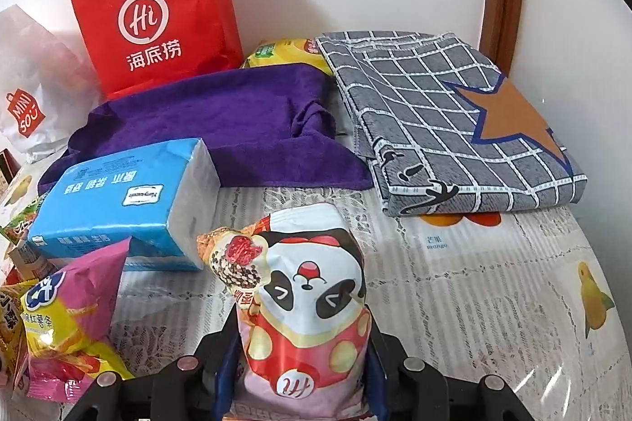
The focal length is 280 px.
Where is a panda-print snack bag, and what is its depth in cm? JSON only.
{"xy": [309, 322], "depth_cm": 7.7}
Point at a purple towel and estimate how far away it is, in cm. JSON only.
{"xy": [223, 127], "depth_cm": 28.7}
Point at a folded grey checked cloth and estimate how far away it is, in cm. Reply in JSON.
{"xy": [454, 114], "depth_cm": 25.2}
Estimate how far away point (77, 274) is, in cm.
10.9
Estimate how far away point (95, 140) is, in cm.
30.2
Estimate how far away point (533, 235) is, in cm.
18.1
